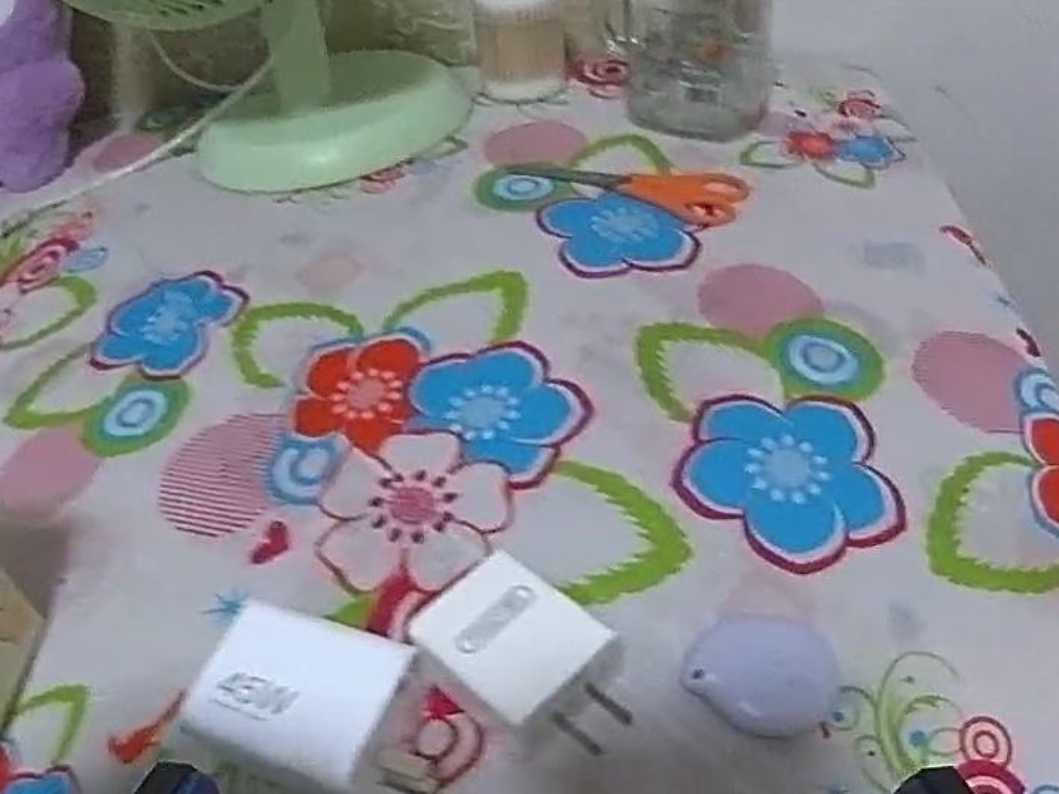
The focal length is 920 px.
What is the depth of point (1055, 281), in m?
0.693
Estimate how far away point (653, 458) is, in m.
0.320
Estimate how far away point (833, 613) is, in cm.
27.3
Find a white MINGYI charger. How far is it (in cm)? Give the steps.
Location: (524, 660)
Edges: (482, 722), (573, 602)
Size in the image = √((573 − 482)² + (722 − 602)²) = 151 px
Physical size ≈ 4.1 cm
Depth = focal length × physical size ÷ size in the image = 920 × 4.1 ÷ 151 = 25.0 cm
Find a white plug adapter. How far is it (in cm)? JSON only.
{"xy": [292, 693], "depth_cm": 23.6}
